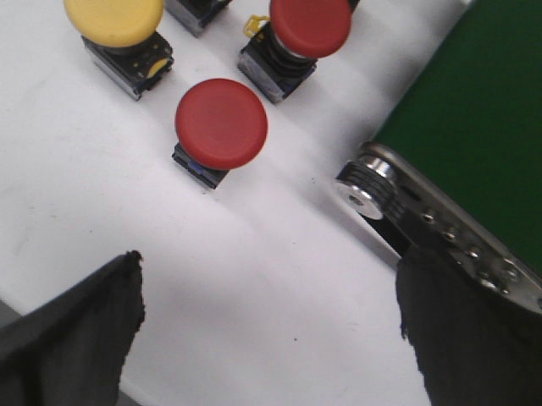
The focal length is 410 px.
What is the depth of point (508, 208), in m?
0.199
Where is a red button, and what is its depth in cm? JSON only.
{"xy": [221, 118], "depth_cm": 17.1}
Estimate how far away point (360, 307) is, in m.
0.251
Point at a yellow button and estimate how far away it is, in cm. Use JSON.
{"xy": [112, 23], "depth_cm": 16.5}
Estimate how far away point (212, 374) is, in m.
0.230
